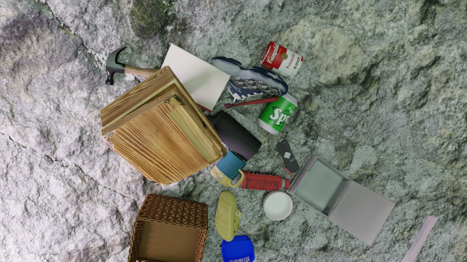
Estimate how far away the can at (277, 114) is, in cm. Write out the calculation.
Edges: (289, 94), (265, 129)
True span across the line of sight ≈ 14.6 cm
Span in pixels = √((289 − 265)² + (129 − 94)²) = 42 px
Focal length ≈ 330 px
Depth = focal length × true span / span in pixels = 330 × 14.6 / 42 = 114.7 cm
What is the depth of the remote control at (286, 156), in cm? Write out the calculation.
Edges: (280, 141), (295, 172)
True span across the line of sight ≈ 12.2 cm
Span in pixels = √((295 − 280)² + (172 − 141)²) = 34 px
Depth = focal length × true span / span in pixels = 330 × 12.2 / 34 = 118.4 cm
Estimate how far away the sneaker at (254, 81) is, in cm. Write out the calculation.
Edges: (211, 63), (288, 86)
True span across the line of sight ≈ 26.4 cm
Span in pixels = √((288 − 211)² + (86 − 63)²) = 80 px
Depth = focal length × true span / span in pixels = 330 × 26.4 / 80 = 108.9 cm
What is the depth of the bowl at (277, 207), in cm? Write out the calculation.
Edges: (277, 190), (277, 220)
True span across the line of sight ≈ 10.9 cm
Span in pixels = 220 − 190 = 30 px
Depth = focal length × true span / span in pixels = 330 × 10.9 / 30 = 119.9 cm
